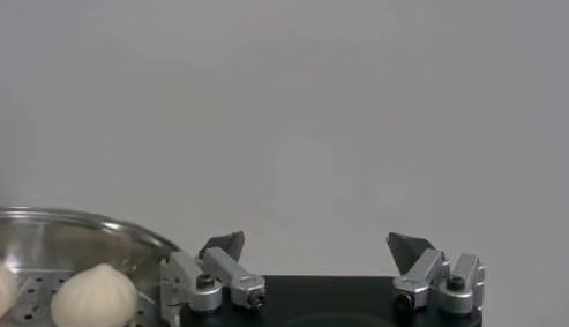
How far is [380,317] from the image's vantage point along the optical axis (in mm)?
141

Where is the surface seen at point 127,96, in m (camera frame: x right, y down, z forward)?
(-0.281, -0.120, 0.683)

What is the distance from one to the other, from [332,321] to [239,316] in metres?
0.035

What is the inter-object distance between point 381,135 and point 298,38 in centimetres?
18.3

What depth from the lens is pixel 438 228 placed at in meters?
0.466

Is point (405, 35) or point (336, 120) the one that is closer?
point (405, 35)

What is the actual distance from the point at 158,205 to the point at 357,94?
1.263ft

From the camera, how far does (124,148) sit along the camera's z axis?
69.0 centimetres

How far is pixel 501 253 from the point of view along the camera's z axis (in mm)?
438

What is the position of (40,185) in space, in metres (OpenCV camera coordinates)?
(-0.495, 0.044, 0.786)

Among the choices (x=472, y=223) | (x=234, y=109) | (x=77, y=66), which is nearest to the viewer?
(x=472, y=223)

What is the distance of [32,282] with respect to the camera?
16.87 inches

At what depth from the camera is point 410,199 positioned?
18.83 inches

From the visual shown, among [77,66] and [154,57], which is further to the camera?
[77,66]

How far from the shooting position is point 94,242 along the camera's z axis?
44.5cm

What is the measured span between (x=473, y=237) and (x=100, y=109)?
0.657 metres

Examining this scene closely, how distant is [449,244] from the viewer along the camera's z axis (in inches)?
18.14

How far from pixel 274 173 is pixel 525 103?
335 millimetres

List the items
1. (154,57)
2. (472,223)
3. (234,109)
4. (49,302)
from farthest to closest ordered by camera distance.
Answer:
1. (154,57)
2. (234,109)
3. (472,223)
4. (49,302)

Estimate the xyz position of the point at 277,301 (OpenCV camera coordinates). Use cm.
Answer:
(-0.3, 5.4, 15.2)

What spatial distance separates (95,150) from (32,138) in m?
0.174

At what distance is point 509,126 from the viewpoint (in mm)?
428

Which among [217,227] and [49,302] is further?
[217,227]
